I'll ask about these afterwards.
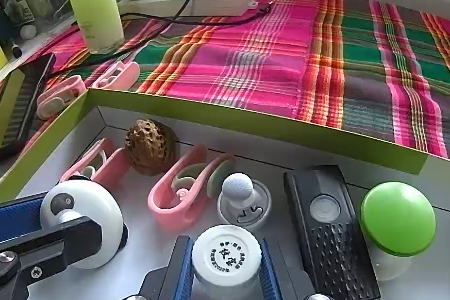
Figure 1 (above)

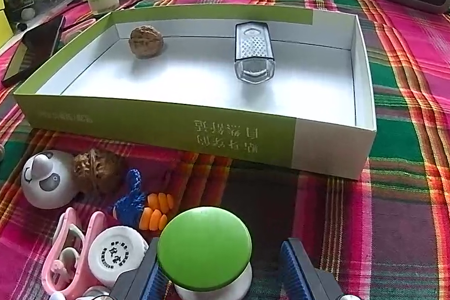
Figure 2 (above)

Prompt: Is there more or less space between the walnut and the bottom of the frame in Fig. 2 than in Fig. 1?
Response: more

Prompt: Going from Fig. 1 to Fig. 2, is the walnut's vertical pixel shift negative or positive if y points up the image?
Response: positive

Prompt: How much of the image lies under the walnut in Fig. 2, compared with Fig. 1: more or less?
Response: more

